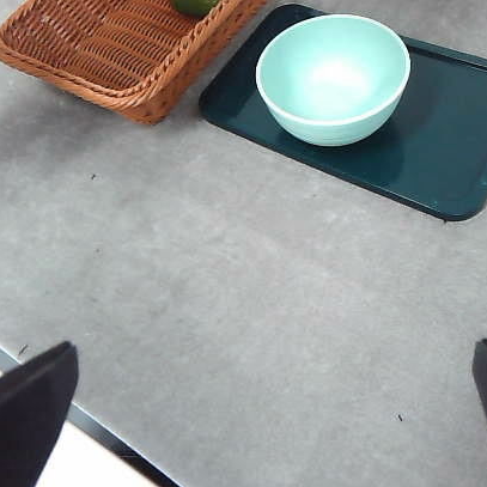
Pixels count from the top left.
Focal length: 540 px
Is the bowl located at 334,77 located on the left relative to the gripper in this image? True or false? false
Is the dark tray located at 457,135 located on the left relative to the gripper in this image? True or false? false
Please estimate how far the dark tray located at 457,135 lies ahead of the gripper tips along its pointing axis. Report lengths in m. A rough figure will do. about 0.34 metres
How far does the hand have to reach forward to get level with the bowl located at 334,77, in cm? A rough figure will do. about 39 centimetres
